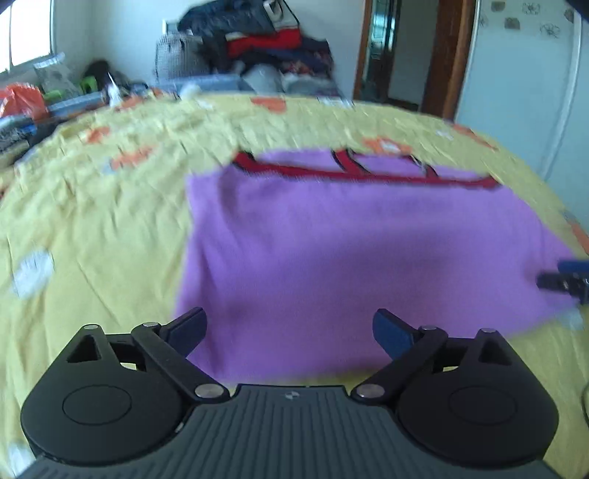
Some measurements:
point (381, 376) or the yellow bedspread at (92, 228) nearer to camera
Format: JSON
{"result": "point (381, 376)"}
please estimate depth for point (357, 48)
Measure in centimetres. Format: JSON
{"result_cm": 189}
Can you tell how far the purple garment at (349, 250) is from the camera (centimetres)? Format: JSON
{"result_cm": 23}
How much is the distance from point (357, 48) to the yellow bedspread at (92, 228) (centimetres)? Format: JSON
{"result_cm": 252}
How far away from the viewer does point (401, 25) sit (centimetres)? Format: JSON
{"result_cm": 274}
